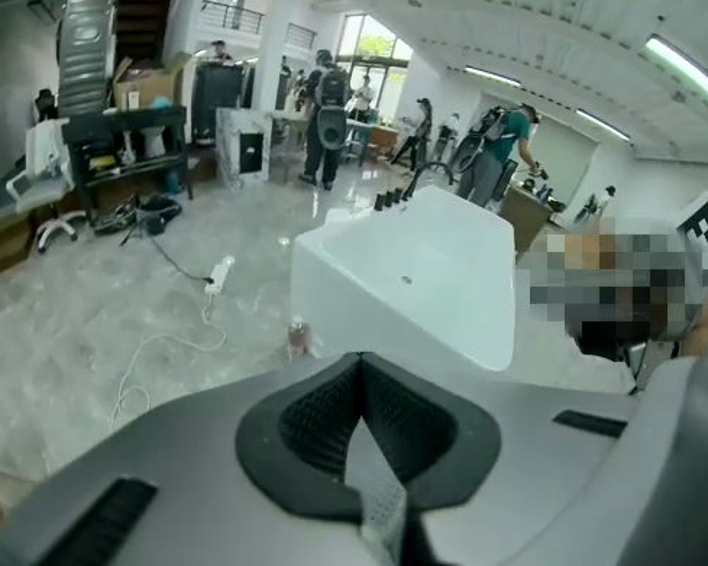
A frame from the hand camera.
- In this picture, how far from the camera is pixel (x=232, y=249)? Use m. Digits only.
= 1.405
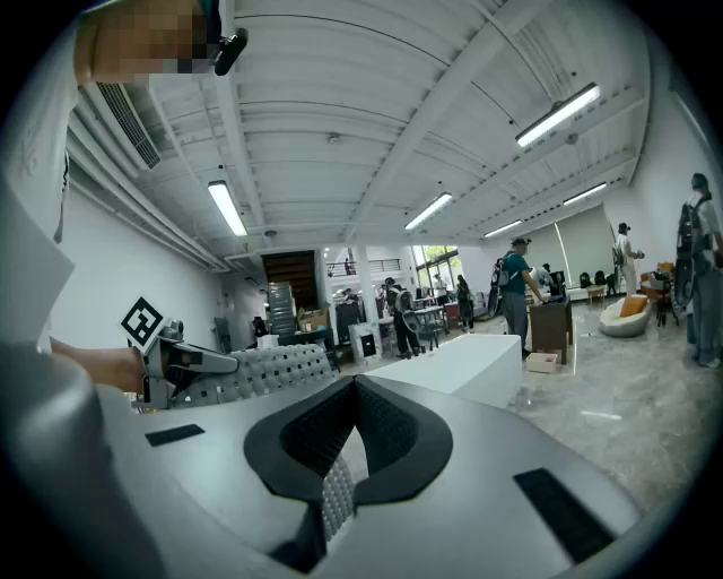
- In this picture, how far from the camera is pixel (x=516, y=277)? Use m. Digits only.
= 1.854
